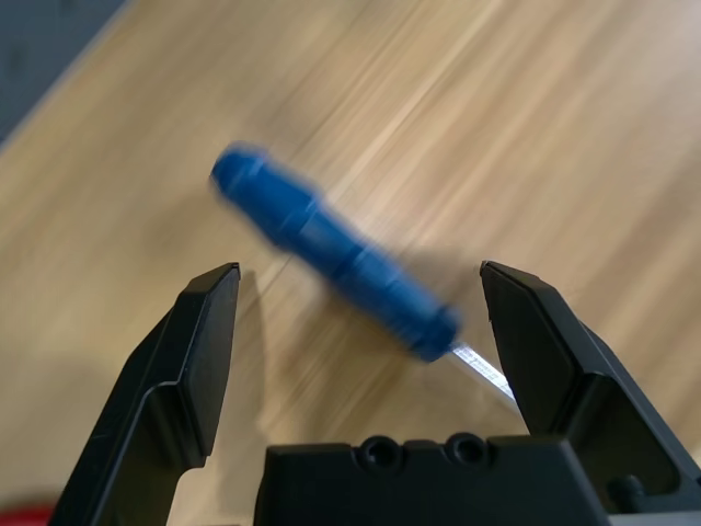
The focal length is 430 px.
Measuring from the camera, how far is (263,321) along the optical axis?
5.67 inches

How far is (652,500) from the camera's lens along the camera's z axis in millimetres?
62

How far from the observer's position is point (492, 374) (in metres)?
0.136

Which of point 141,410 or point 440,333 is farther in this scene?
point 440,333

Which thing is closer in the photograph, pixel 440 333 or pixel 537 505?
pixel 537 505

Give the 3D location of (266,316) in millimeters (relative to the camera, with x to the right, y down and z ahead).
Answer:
(-28, 17, 144)

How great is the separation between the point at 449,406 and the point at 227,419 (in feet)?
0.239

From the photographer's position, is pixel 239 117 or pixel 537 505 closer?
pixel 537 505

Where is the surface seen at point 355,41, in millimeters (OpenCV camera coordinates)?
(2, -76, 146)

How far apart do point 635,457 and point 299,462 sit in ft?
0.186

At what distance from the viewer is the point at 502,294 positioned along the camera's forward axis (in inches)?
4.61

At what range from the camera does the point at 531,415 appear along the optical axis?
10.0 cm

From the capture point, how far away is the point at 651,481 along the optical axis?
0.226ft

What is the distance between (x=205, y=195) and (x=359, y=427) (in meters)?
0.093

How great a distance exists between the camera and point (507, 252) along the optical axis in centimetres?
13.9

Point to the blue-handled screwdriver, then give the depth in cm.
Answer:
(330, 250), 13.2 cm

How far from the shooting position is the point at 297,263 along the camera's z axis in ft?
0.475

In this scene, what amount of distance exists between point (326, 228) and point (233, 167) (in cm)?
3.5
